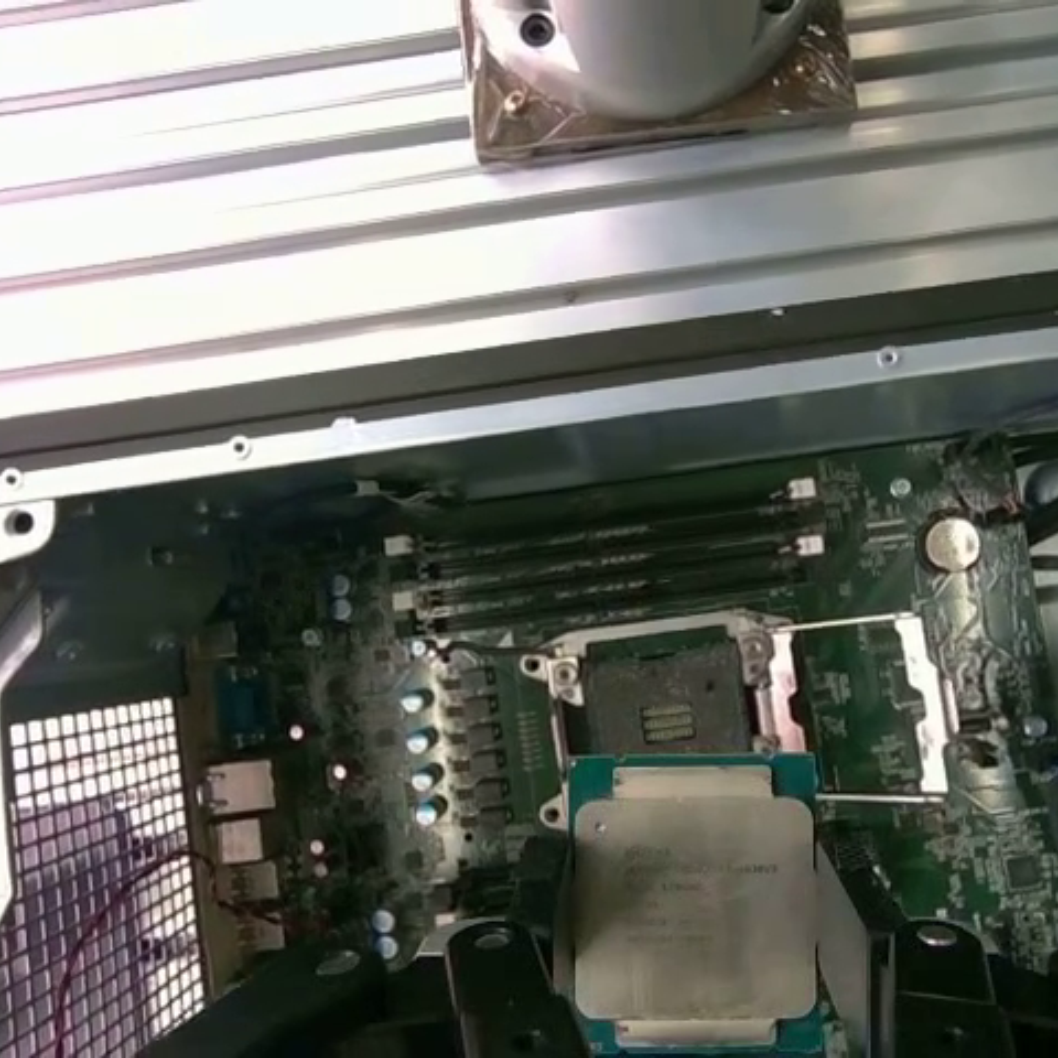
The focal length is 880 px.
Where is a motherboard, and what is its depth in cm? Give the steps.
Location: (829, 607)
Edge pixels: (217, 704), (1050, 704)
Size in the image = 1050 - 217 = 833 px
True size ≈ 30.6 cm
Distance from the camera = focal length * true size / size in the image = 880 * 30.6 / 833 = 32.3 cm
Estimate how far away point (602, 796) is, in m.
0.16
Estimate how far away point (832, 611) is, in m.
0.33
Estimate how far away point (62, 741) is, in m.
0.24
